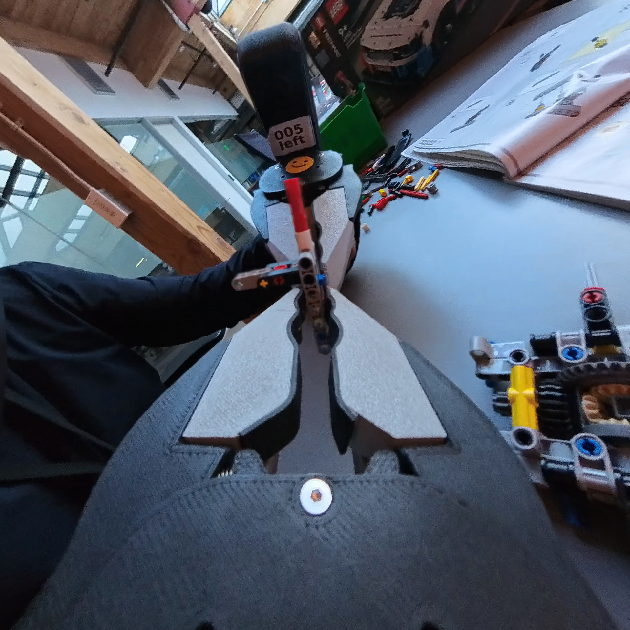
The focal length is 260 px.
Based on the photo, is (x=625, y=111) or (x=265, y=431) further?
(x=625, y=111)

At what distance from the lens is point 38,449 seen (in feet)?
0.816

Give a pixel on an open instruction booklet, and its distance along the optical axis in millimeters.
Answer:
(532, 112), 217 millimeters

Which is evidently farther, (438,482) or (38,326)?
(38,326)

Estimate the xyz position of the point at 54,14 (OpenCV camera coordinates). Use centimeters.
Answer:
(-296.2, -341.7, 300.3)

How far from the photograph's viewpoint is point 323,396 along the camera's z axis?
208 millimetres

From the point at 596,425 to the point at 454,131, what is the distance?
37.3 centimetres

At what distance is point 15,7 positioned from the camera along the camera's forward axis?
2.697 m

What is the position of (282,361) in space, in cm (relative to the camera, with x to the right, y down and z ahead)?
(-1.1, 1.5, 8.7)

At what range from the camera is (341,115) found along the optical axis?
1.590 feet

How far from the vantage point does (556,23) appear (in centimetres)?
35.4

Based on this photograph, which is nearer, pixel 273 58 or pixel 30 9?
pixel 273 58

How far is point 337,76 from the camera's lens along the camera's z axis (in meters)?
0.650

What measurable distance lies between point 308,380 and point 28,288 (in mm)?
365

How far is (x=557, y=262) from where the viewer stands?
5.89 inches

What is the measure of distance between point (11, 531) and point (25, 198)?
4673 millimetres

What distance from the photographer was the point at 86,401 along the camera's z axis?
29.4 cm

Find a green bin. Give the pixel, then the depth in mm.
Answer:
(351, 133), 504 mm

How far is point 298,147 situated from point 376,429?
9.66 inches
